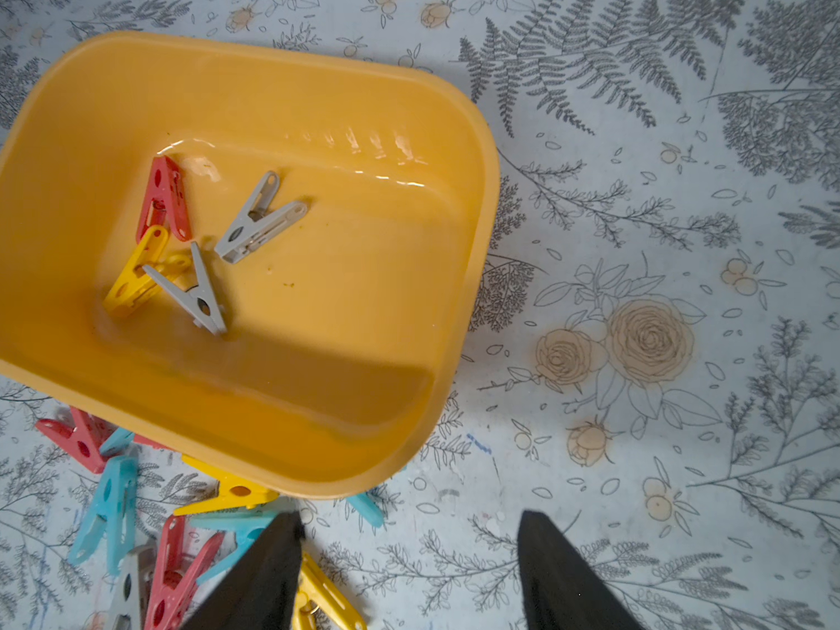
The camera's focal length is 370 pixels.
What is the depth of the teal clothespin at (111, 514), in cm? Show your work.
Real size ≈ 2.6 cm
Endpoints: (89, 505), (134, 523)
Apparent size = √((134 - 89)² + (523 - 505)²) = 48 px
Distance = focal length · real size / apparent size = 370 · 2.6 / 48 = 20.0 cm
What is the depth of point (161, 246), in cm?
23.3
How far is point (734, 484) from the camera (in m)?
0.17
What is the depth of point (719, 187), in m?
0.19
